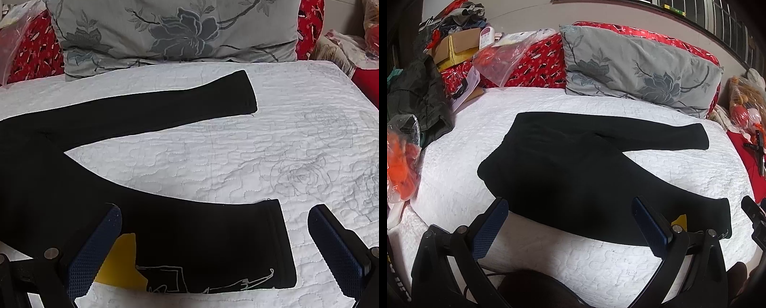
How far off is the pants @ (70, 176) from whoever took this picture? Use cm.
27.1cm
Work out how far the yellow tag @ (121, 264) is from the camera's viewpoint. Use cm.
20.3cm
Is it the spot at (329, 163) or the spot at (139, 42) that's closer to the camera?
The spot at (329, 163)
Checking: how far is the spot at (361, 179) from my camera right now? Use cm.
24.1cm
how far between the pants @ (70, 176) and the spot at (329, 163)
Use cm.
35.8cm
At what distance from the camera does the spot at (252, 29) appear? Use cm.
43.6cm
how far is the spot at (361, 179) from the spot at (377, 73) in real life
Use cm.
50.4cm
